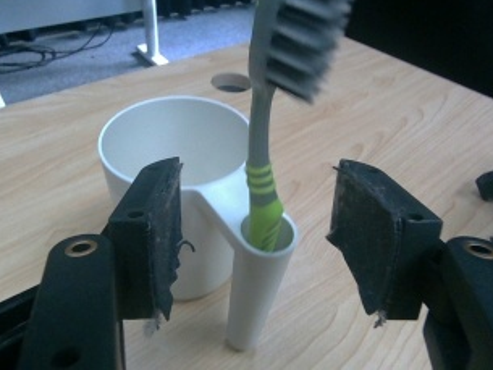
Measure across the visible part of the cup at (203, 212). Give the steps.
True size ≈ 13.3 cm
Opposite edges: (152, 99), (258, 333)
Apparent size = sqrt((258 - 152)^2 + (333 - 99)^2) = 257 px
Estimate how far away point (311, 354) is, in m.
0.193
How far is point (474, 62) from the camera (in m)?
1.121
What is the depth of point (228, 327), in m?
0.179
